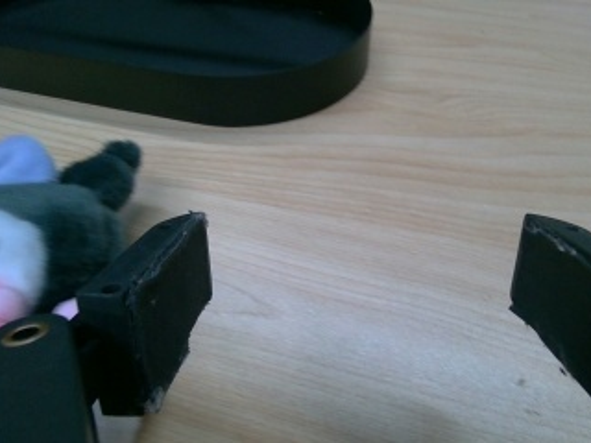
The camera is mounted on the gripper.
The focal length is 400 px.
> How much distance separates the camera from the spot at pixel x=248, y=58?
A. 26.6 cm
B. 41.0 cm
A
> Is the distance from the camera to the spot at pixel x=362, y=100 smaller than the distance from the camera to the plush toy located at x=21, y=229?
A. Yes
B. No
B
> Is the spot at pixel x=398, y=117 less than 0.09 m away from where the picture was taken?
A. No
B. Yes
A
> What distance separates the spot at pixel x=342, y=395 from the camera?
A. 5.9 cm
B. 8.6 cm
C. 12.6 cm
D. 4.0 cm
C
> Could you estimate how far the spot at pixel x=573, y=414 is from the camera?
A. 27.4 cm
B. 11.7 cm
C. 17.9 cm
B
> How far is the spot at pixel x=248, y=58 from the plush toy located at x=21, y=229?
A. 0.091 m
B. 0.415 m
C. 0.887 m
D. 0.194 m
D
